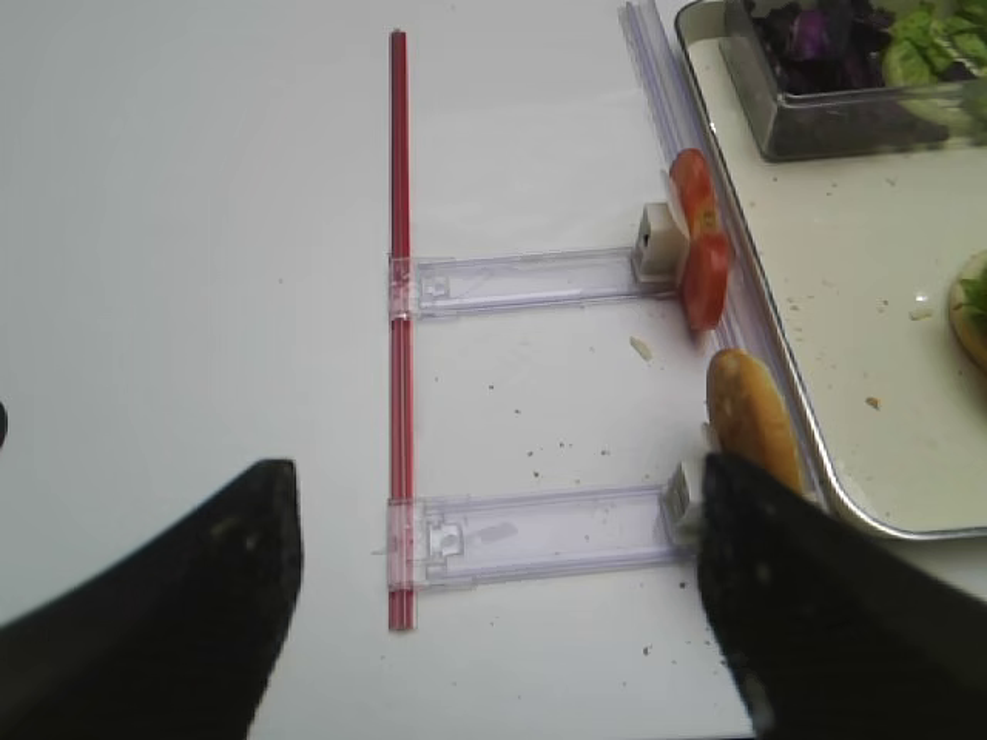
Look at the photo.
Lateral shift needed to align the end effector with the tomato slice @ <707, 262> (centimeters)? A rough figure will do. Tell me briefly. -> Something like 10 cm right.
What's the along-axis gap between the gripper tips and the tomato slice @ <707, 262> (centimeters)? A rough figure will do. Tell me briefly. -> Still 23 cm.
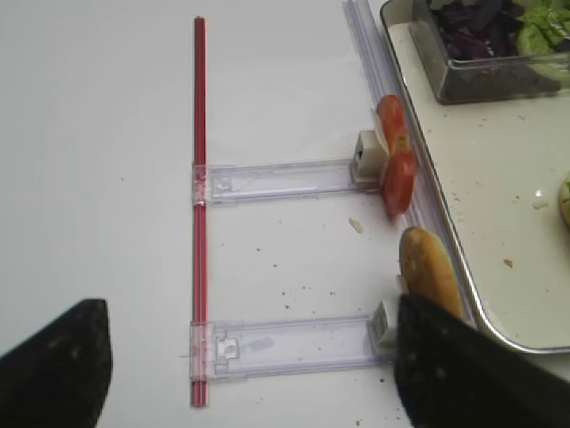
Lateral shift needed to align the end effector with the tomato slice @ <400, 175> (centimeters)? A rough figure will do. Tell me briefly. -> Something like 10 cm right.
What's the along-axis gap between the gripper tips and the tomato slice @ <400, 175> (centimeters)? A rough figure will do. Tell me briefly. -> Still 22 cm.
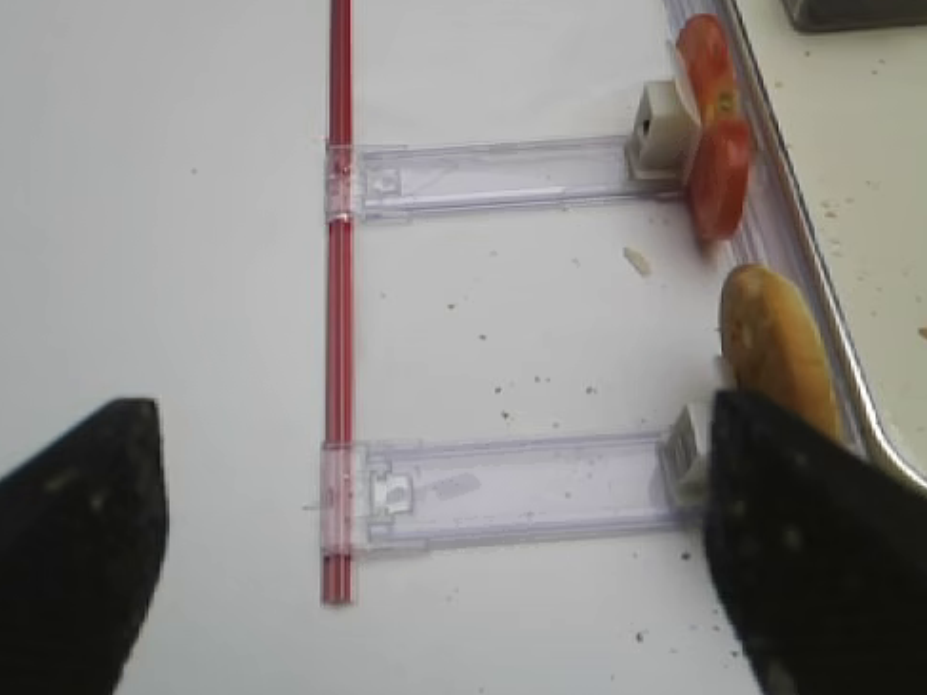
Lateral shift needed to align the end effector with the tomato slice @ <718, 183> (centimeters)? A rough figure will do. Tell me briefly. -> Something like 11 cm right.
What's the along-axis gap between the gripper tips and the tomato slice @ <718, 183> (centimeters)? A rough figure will do. Tell me briefly. -> Still 23 cm.
